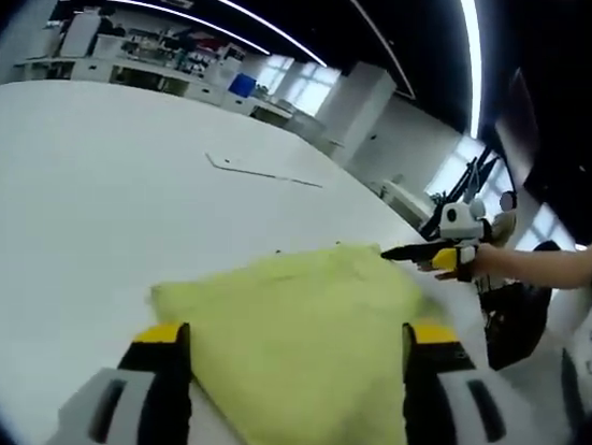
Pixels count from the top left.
From the lens, the surface at column 162, row 240 is about 16.7 cm away.
From the camera's viewpoint, the farther of the surface at column 154, row 162 and the surface at column 246, row 100 is the surface at column 246, row 100.
In this image, the depth of the surface at column 149, row 147 is roughly 27.7 cm.
The distance separating the surface at column 246, row 100 and the surface at column 149, row 147 is roughly 226.8 cm.
Of the pair the surface at column 459, row 113 and the surface at column 255, row 364, the one farther out is the surface at column 459, row 113.
